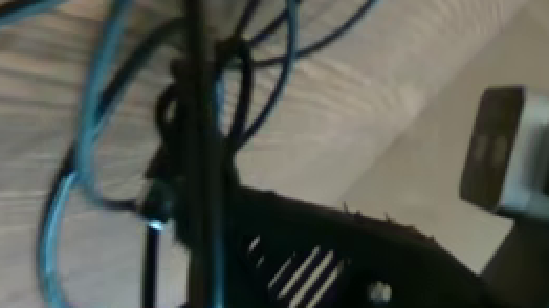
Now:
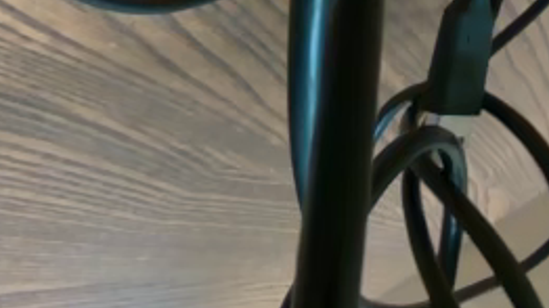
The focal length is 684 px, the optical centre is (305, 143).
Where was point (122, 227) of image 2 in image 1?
[20, 234]
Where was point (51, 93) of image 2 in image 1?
out of view
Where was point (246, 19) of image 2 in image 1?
[52, 31]
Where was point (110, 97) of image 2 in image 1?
out of view
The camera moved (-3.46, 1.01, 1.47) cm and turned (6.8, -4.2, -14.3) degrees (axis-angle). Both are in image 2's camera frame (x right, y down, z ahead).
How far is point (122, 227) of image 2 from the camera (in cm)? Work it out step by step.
In image 1: (20, 234)
Lens distortion: small
Without the rotation = (20, 234) rotated by (-6.8, 4.2, 14.3) degrees = (49, 247)
Shift in x = 49 − 122 = -73 px
Pixels from centre = 49 − 305 = -256 px
Depth = (focal length × move right − pixels from centre × move ahead) / shift = (684 × (-3.46) − (-256) × 1.47) / (-73) = (-2366.64 − (-376.32)) / (-73) = -1990.32 / (-73) = 27.3 cm
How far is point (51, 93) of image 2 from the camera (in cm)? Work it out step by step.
In image 1: out of view, so can't triangulate
Estimated depth ≈ 17.2 cm
